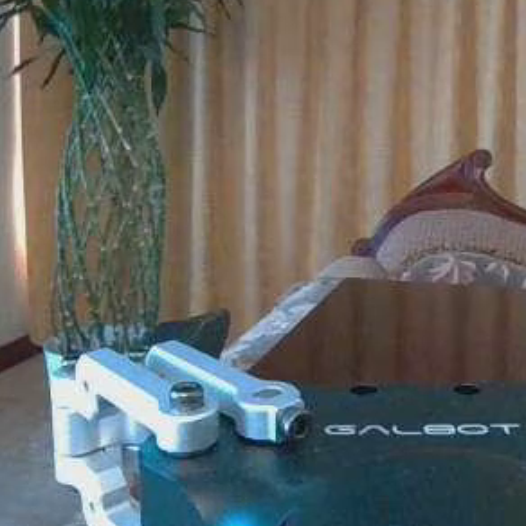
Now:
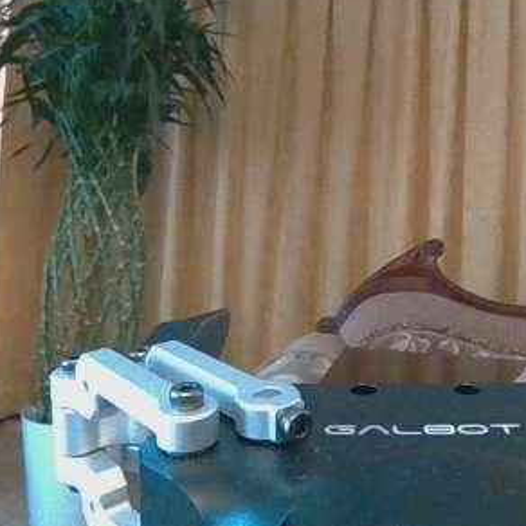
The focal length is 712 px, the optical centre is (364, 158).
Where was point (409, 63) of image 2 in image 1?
out of view
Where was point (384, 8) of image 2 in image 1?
out of view
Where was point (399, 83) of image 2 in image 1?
out of view
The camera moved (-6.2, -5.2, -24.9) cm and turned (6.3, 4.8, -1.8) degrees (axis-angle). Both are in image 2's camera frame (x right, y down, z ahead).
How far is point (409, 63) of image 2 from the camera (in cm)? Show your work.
In image 1: out of view, so can't triangulate
Estimated depth: about 273.2 cm
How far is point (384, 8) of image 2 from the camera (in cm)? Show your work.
In image 1: out of view, so can't triangulate
Estimated depth: about 275.7 cm
